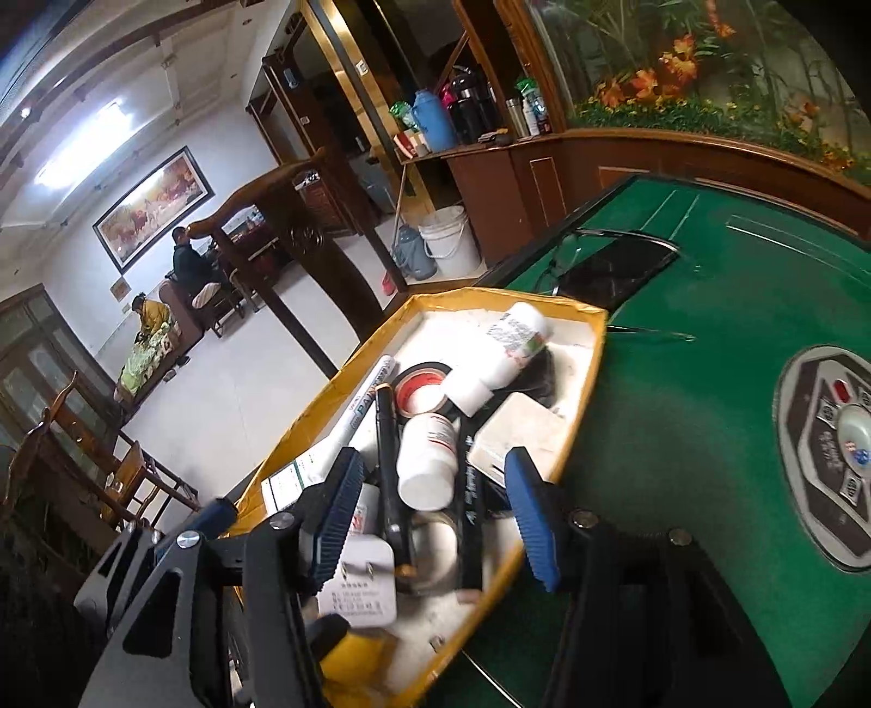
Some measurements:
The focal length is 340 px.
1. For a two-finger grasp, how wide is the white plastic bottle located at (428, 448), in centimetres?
3.6 cm
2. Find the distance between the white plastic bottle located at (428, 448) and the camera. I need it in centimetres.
18.8 cm
